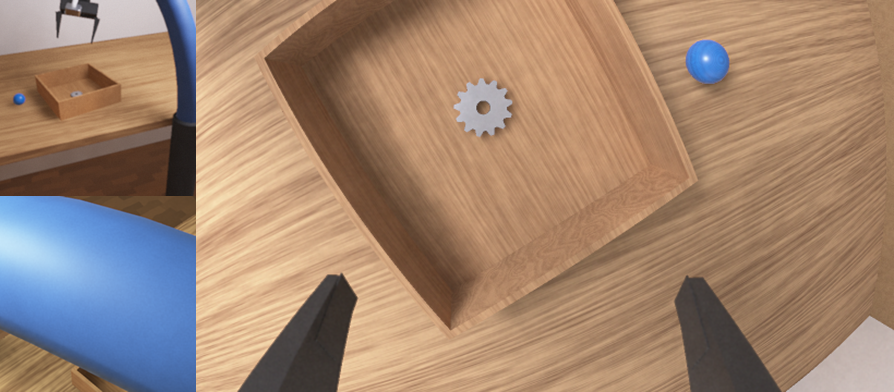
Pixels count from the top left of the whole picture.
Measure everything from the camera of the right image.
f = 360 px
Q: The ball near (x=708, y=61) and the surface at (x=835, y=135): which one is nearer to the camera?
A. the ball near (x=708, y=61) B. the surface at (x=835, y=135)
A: A. the ball near (x=708, y=61)
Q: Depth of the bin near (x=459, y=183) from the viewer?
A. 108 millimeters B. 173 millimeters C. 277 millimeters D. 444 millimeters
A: C. 277 millimeters
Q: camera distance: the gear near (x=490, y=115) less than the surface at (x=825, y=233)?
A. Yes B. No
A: A. Yes
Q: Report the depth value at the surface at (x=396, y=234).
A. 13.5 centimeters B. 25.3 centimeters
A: B. 25.3 centimeters
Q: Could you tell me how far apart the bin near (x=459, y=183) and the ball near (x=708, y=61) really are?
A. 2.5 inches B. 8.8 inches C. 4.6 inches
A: B. 8.8 inches
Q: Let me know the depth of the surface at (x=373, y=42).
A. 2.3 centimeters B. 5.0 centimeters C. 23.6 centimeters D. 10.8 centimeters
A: C. 23.6 centimeters
